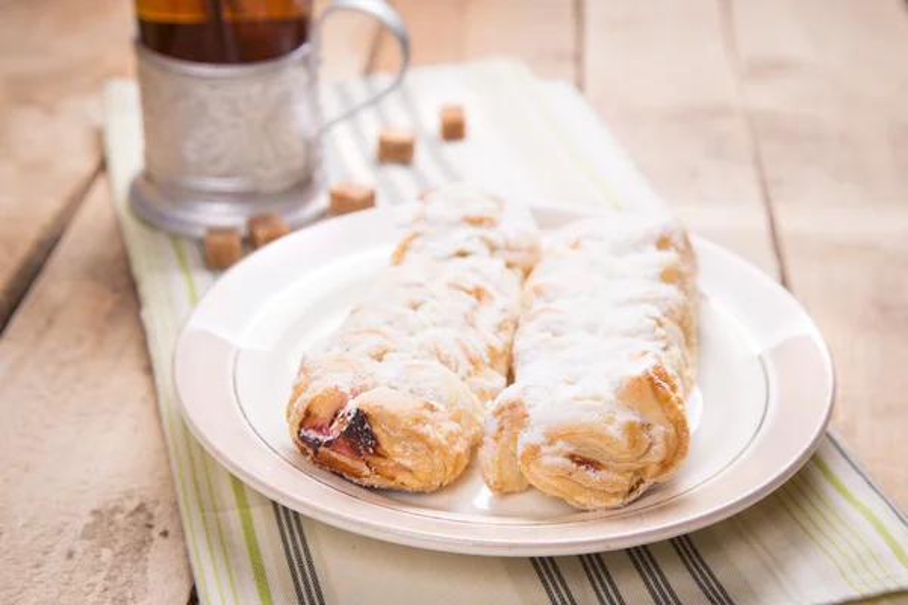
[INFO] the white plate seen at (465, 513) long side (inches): 10
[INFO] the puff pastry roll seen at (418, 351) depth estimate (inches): 24
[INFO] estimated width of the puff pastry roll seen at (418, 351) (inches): 2
